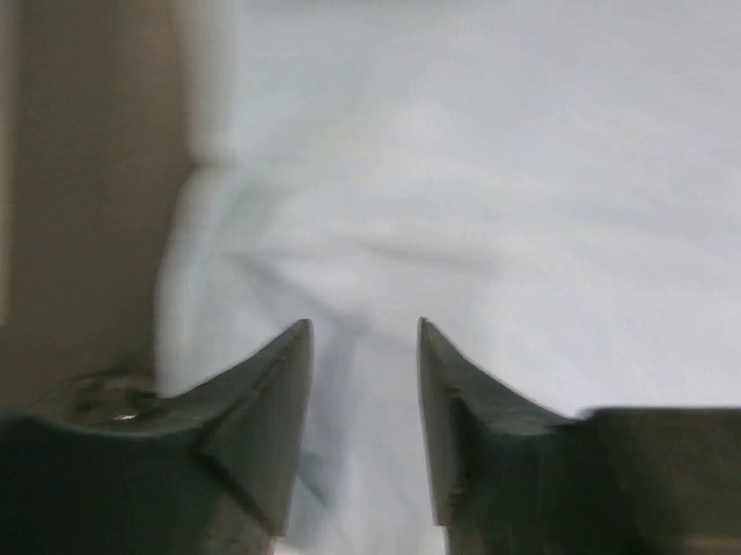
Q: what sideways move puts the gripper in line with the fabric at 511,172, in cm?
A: right by 6.7 cm
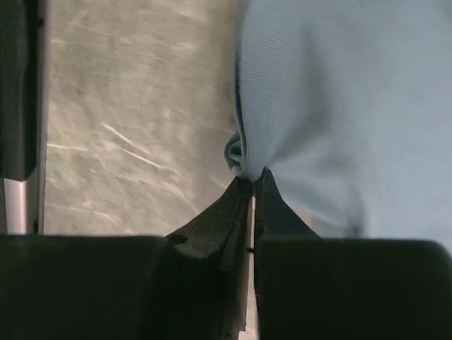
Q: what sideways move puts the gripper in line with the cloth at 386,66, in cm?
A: right by 5.2 cm
